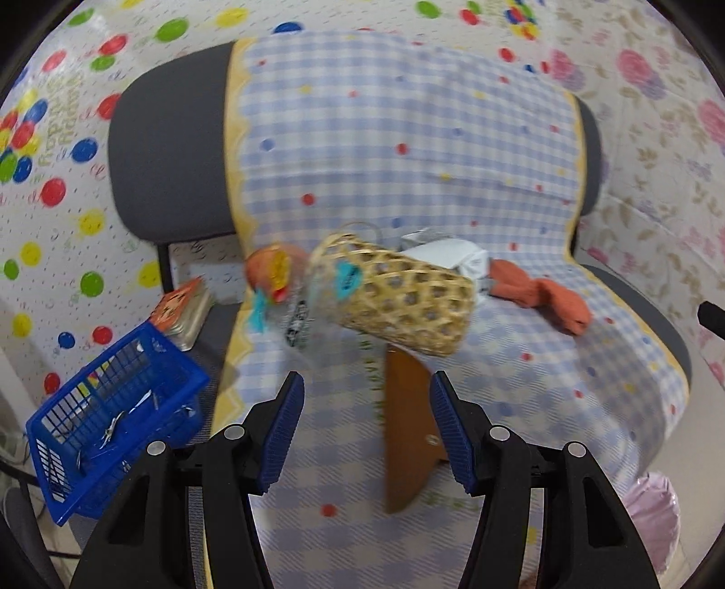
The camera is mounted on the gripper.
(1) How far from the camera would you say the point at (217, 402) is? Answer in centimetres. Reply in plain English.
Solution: From the viewpoint of this photo, the point at (217, 402) is 20.5 centimetres away.
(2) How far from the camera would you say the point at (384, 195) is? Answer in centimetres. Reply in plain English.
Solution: From the viewpoint of this photo, the point at (384, 195) is 32.0 centimetres away.
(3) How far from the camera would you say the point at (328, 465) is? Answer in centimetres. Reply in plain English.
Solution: From the viewpoint of this photo, the point at (328, 465) is 16.6 centimetres away.
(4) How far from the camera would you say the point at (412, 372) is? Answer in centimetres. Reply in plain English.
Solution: From the viewpoint of this photo, the point at (412, 372) is 22.0 centimetres away.
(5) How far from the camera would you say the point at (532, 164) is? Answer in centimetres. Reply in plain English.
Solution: From the viewpoint of this photo, the point at (532, 164) is 33.8 centimetres away.
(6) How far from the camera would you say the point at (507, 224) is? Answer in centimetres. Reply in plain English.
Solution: From the viewpoint of this photo, the point at (507, 224) is 39.3 centimetres away.
